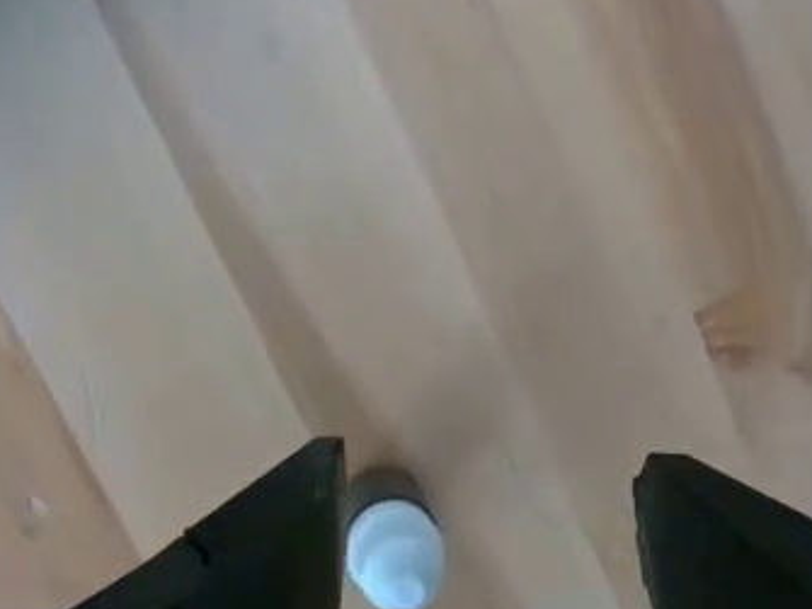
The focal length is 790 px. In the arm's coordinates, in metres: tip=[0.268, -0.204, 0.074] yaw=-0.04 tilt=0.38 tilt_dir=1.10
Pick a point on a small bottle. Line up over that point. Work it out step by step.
Small bottle: at (391, 527)
Going straight down, the gripper lands at: (427, 427)
Offset right in the picture ≈ -0.012 m
Offset up in the picture ≈ -0.014 m
Picture right, in the arm's axes = (cos(yaw), sin(yaw)) = (cos(-0.04), sin(-0.04)) = (0.999, -0.040)
Picture up, in the arm's axes = (-sin(yaw), cos(yaw)) = (0.040, 0.999)
Move = offset right × picture right + offset up × picture up = -0.012 × (0.999, -0.040) + (-0.014) × (0.040, 0.999) = (-0.013, -0.014) m
New position = tip + move = (0.268, -0.204) + (-0.013, -0.014) = (0.255, -0.218) m
Distance to move = √((-0.013)² + (-0.014)²) = 0.019 m
Lined up already (within 0.02 m)? 0.019 < 0.02, so yes
